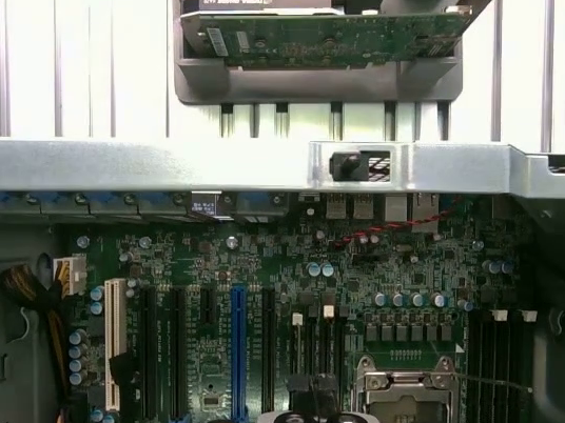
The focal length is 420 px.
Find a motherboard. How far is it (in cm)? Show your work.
Pixel: (201, 310)
Endpoints: (69, 337), (530, 319)
Size in pixels = sqrt((530 - 69)^2 + (337 - 319)^2) = 461 px
True size ≈ 30.5 cm
Distance = focal length * true size / size in pixels = 420 * 30.5 / 461 = 27.8 cm
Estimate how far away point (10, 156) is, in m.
0.129
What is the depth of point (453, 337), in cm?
28.9
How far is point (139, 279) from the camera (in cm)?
28.0
